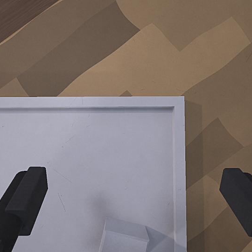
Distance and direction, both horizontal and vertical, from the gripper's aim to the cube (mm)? left 2 mm / down 68 mm
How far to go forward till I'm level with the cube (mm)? 33 mm
